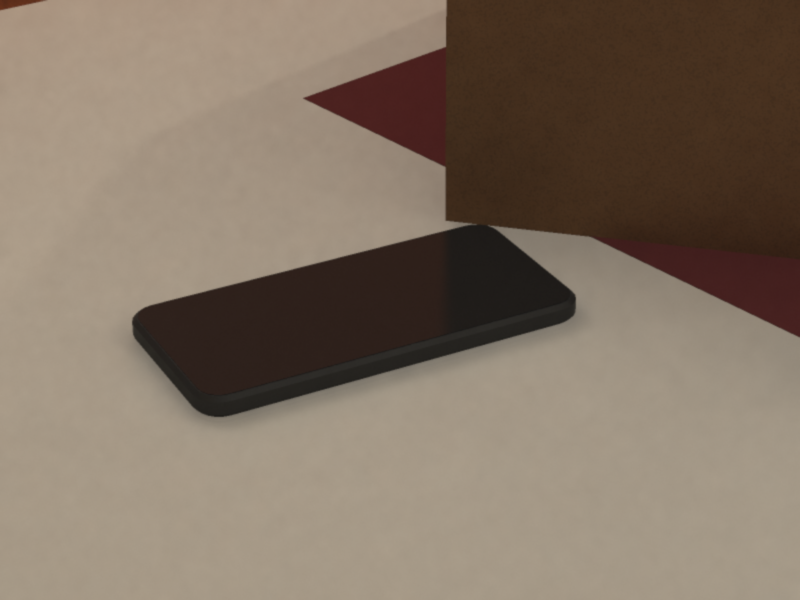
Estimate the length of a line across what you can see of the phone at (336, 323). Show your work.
Real size ≈ 14.6 cm
Opposite edges: (160, 368), (546, 270)
Apparent size = √((546 − 160)² + (368 − 270)²) = 398 px
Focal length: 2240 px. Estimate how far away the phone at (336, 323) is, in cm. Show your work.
Distance = focal length × real size ÷ apparent size = 2240 × 14.6 ÷ 398 = 82.2 cm
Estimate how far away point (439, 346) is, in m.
0.76
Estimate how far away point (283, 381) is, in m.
0.74
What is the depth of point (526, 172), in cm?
83.6
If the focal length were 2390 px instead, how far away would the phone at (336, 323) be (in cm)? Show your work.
Distance = focal length × real size ÷ apparent size = 2390 × 14.6 ÷ 398 = 87.7 cm
